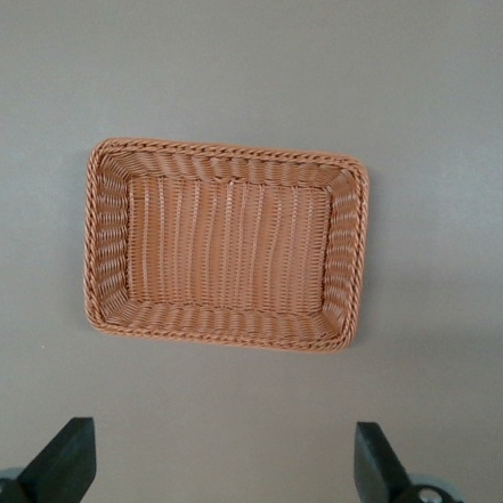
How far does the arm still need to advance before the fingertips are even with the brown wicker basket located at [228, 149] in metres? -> 0.392 meters
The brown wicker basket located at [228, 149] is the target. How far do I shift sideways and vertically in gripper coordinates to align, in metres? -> 0.020 meters to the left, then 0.185 meters up
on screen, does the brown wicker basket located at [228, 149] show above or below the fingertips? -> above
